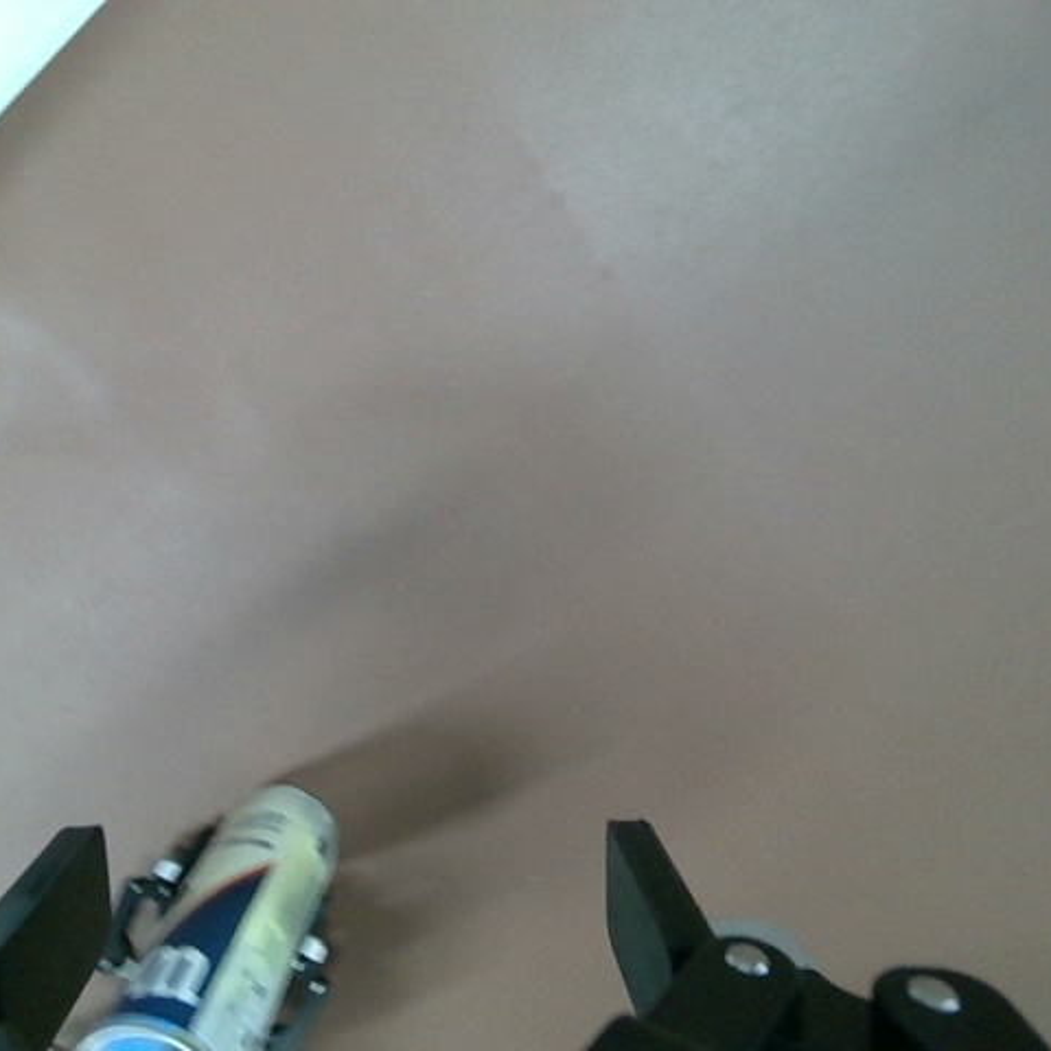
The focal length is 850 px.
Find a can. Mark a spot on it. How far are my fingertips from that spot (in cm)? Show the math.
Where the fingertips would meet: pixel (359, 837), depth ≈ 16.4 cm
Can: pixel (206, 990), depth ≈ 39.3 cm
Ahead = object depth - fingertip depth = 39.3 - 16.4 = 22.9 cm
Right of the fingertips ≈ -8.6 cm
Down from the fingertips ≈ 15.6 cm
Straight-line distance = √(ahead² + right² + down²) = √(22.9² + (-8.6)² + 15.6²) = 29.0 cm
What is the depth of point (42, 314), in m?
0.514
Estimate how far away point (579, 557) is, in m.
0.505
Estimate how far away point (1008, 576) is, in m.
0.468
